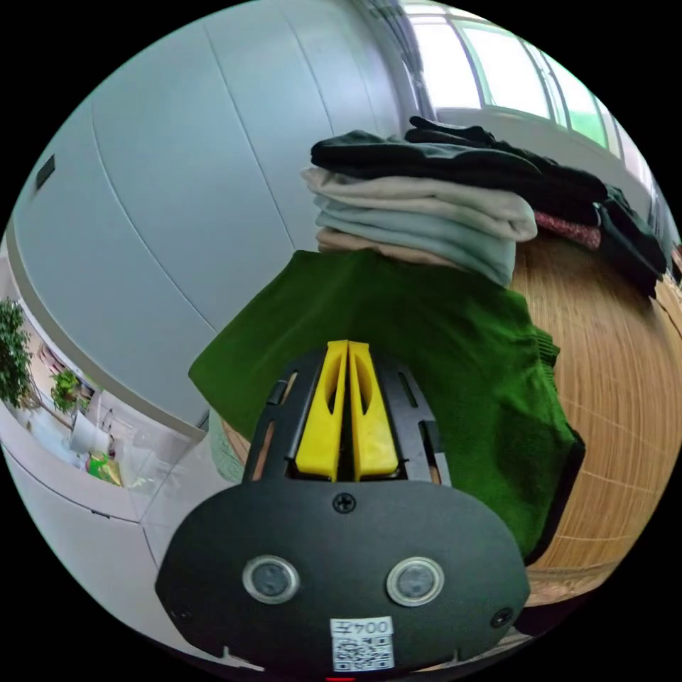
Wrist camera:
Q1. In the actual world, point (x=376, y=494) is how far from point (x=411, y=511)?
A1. Close to 0.5 in.

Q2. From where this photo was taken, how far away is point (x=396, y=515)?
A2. It's 1.7 in away.

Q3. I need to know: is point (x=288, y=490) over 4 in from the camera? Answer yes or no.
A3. No

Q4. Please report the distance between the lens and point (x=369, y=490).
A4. Approximately 1.9 in.

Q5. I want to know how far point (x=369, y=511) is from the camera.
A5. I'd say 1.7 in.

